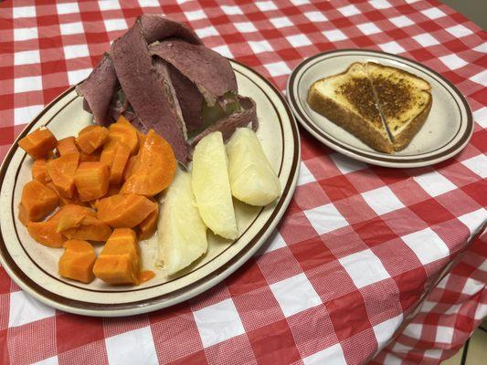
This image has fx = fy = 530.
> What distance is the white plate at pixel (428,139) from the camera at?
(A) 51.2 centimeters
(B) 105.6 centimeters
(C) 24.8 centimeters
A
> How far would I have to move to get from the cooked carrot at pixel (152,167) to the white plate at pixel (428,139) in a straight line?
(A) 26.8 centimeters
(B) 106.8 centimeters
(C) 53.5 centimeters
A
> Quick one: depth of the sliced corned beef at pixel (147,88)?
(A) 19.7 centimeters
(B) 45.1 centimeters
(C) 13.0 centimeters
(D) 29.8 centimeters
B
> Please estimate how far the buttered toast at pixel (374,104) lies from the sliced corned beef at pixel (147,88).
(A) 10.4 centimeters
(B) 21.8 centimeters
B
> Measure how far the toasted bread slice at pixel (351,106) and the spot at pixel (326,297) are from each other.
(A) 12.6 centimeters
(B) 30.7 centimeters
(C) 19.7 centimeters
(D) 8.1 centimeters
C
